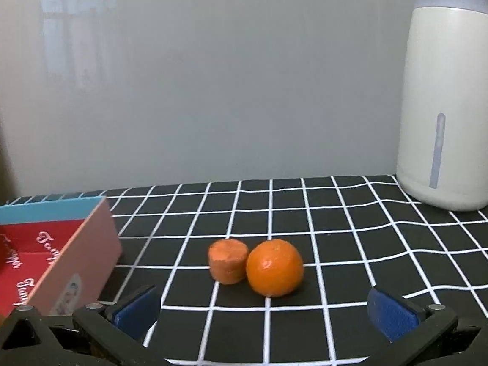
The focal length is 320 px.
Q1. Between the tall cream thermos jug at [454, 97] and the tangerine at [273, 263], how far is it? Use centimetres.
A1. 22.9 cm

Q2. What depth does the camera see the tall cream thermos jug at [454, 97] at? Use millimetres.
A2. 247 mm

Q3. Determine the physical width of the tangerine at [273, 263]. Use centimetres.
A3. 3.8 cm

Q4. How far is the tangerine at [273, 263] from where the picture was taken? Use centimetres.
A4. 20.3 cm

